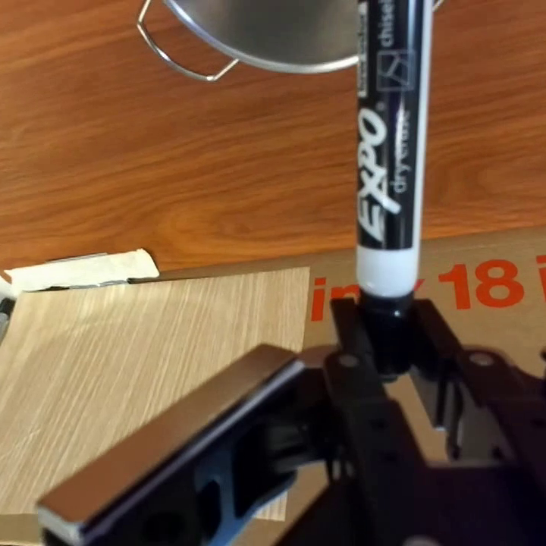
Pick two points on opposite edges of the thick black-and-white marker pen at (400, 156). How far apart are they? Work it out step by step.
True size ≈ 1.6 cm
Opposite edges: (357, 156), (424, 157)
Size in the image = √((424 - 357)² + (157 - 156)²) = 67 px
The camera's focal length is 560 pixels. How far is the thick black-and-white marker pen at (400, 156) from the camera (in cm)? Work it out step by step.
Distance = focal length × true size / size in the image = 560 × 1.6 / 67 = 13.4 cm
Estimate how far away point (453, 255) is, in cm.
31.2
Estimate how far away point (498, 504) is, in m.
0.09
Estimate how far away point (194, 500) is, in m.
0.10
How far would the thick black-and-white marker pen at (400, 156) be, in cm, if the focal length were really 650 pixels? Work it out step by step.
Distance = focal length × true size / size in the image = 650 × 1.6 / 67 = 15.5 cm
